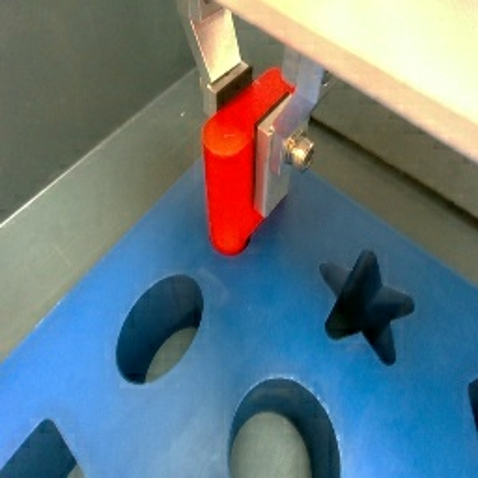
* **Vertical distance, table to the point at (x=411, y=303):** 4.6 cm
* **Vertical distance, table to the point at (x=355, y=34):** 14.4 cm
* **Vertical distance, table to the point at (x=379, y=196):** 0.0 cm
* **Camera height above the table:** 17.5 cm
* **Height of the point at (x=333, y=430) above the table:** 4.6 cm
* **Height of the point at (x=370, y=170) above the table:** 0.0 cm
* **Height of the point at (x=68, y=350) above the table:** 4.8 cm
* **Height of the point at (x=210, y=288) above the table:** 4.8 cm
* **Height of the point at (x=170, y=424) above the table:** 4.8 cm
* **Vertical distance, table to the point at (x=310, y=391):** 4.8 cm
